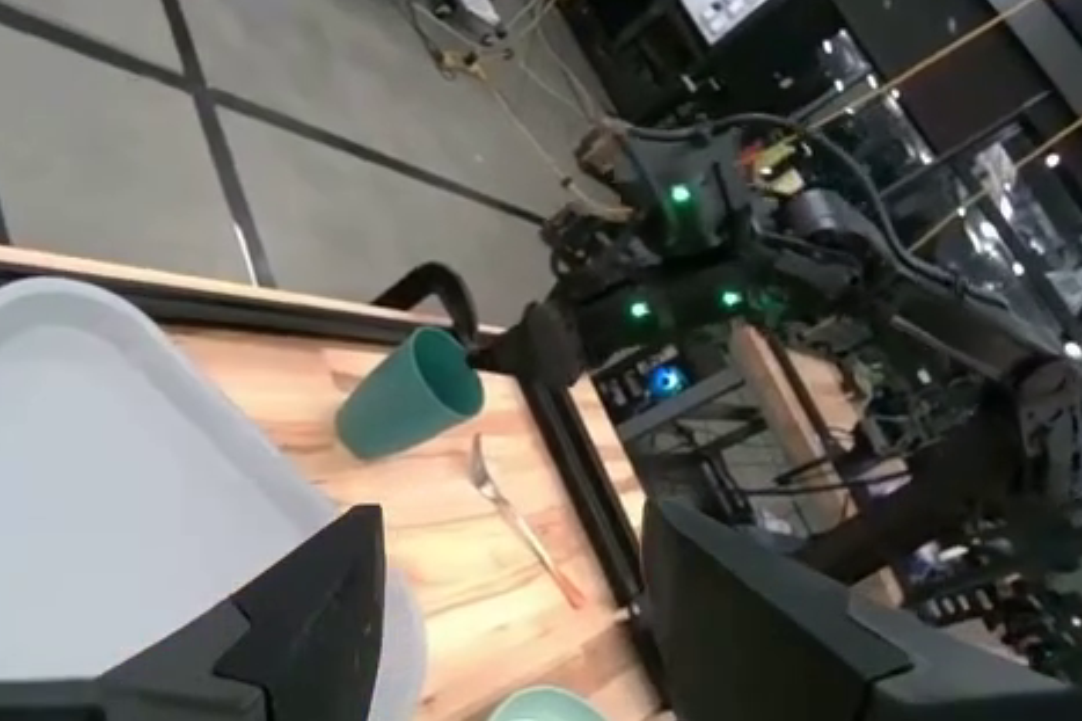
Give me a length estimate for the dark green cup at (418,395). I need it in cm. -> Roughly 11.9 centimetres.
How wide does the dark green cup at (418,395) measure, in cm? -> Roughly 7.0 centimetres.
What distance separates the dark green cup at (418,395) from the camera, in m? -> Roughly 0.544 metres.
